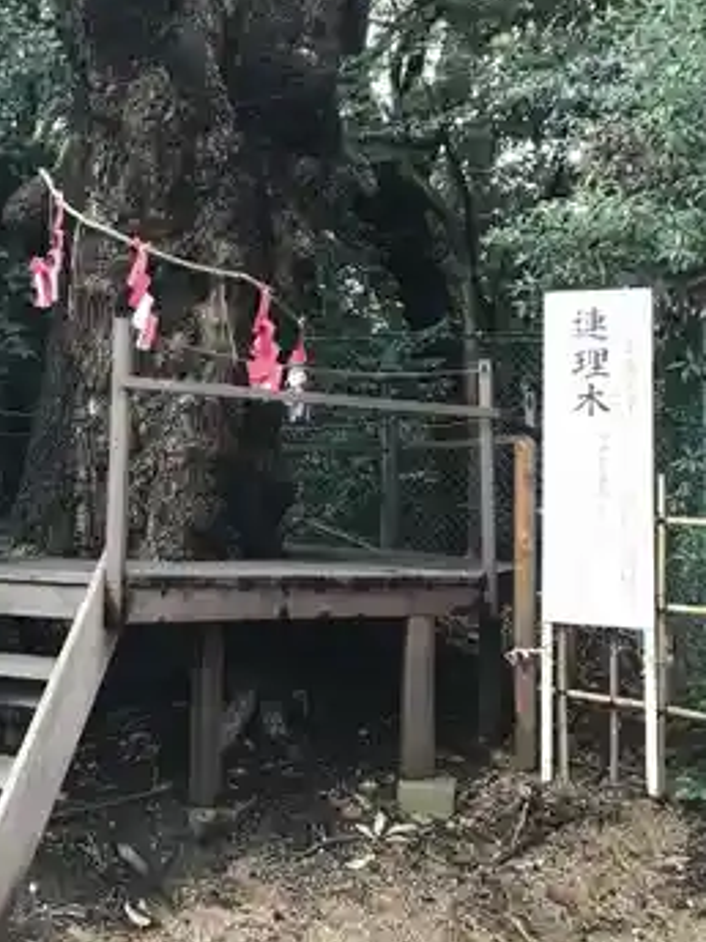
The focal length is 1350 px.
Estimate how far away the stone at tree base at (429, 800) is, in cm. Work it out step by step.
Edges: (396, 797), (455, 797)
Physical size ~ 25.6 cm
Size in pixels = 455 - 396 = 59 px
Distance = focal length * physical size / size in pixels = 1350 * 25.6 / 59 = 585.8 cm
